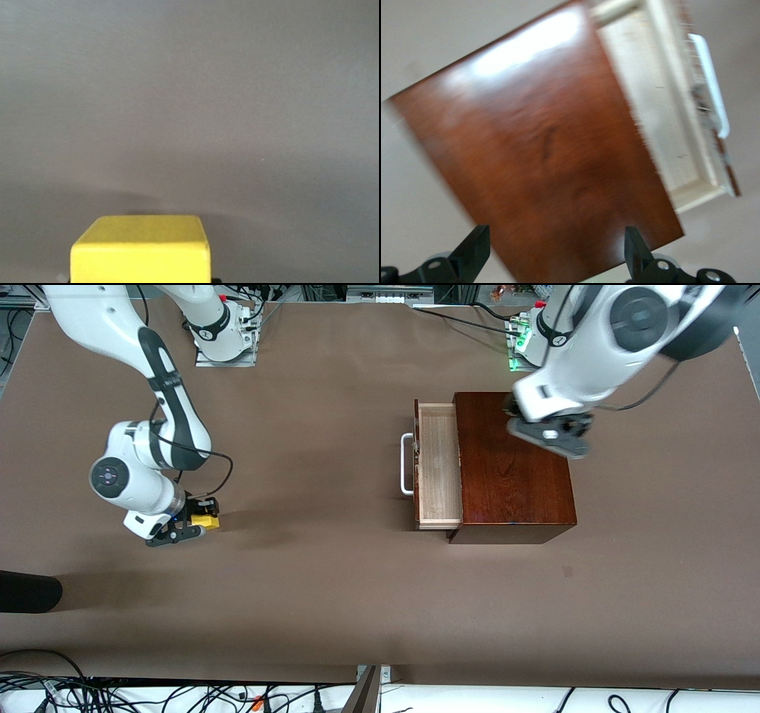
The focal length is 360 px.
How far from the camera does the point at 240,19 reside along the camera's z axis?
194 millimetres

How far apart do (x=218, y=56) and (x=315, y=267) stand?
0.450ft

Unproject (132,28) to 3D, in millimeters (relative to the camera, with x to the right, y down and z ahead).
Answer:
(-30, -60, 192)

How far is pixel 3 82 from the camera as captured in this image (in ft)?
0.64

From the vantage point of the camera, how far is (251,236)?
0.688 ft

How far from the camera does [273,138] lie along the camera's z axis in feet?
0.67

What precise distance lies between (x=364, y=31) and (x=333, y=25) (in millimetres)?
17

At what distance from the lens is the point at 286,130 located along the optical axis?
0.20m

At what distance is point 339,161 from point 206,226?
8.4cm

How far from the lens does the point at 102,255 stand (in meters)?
0.13

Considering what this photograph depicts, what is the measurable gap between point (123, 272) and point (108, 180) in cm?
8.3

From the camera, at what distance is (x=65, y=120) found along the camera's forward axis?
0.20 meters

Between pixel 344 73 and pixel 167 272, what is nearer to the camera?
pixel 167 272

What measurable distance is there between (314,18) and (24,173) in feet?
0.59

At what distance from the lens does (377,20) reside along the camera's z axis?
0.20 meters

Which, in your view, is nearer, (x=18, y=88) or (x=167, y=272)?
(x=167, y=272)

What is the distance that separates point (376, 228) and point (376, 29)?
11.1 centimetres

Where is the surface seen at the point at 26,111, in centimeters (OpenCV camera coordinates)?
(-9.1, -1.7, 19.6)

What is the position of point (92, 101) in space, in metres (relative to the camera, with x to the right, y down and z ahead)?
(-0.053, -0.022, 0.196)

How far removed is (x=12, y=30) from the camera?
190mm
